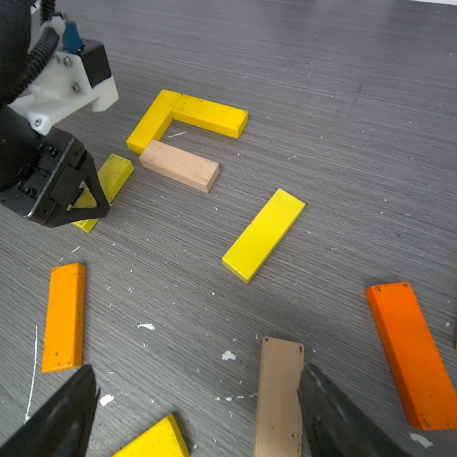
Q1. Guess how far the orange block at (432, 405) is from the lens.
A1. approximately 16.7 cm

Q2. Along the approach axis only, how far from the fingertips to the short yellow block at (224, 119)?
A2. approximately 25.9 cm

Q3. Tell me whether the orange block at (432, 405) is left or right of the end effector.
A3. right

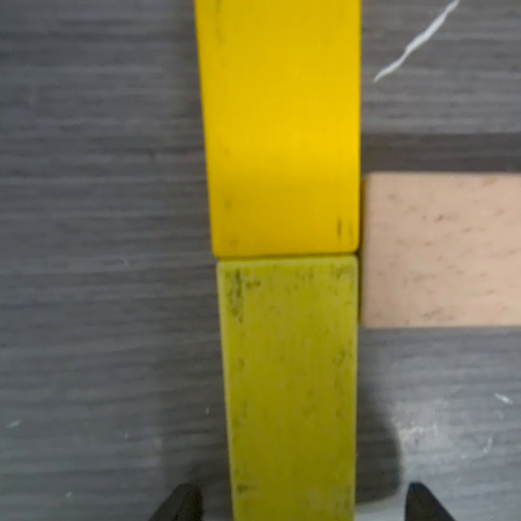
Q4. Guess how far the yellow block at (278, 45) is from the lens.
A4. approximately 5.8 cm

